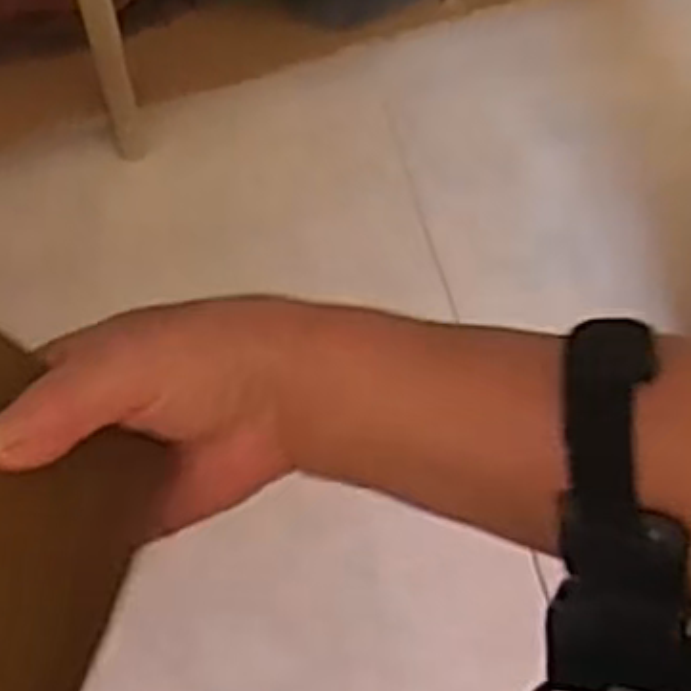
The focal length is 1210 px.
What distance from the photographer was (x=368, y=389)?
0.393 m

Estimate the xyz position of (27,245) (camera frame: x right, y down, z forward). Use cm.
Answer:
(-24.9, -7.7, 92.5)

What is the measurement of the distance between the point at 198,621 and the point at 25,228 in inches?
12.57

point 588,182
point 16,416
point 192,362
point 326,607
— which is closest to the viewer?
point 16,416

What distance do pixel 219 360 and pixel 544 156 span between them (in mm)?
621

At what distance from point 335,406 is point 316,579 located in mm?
483

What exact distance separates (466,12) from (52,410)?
656 mm

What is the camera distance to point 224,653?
33.71 inches

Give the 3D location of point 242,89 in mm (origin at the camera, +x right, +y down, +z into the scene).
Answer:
(-79, -198, 916)

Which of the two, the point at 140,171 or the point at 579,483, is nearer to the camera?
the point at 579,483

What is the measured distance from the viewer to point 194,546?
85.8cm

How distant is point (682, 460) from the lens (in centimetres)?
35.7

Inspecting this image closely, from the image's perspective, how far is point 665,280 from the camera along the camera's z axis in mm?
925

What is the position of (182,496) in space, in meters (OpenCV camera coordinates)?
(-0.055, 0.050, 0.413)

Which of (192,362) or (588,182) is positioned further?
(588,182)

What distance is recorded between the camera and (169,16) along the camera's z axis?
2.849ft

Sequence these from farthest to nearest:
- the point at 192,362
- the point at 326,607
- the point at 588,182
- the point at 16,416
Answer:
the point at 588,182 > the point at 326,607 > the point at 192,362 > the point at 16,416

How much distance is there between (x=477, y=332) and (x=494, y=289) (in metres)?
0.538

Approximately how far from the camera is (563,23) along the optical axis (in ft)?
3.047

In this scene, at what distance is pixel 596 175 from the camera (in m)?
0.953

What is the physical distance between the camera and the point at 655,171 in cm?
95.8

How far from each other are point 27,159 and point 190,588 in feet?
1.107

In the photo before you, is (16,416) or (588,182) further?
(588,182)
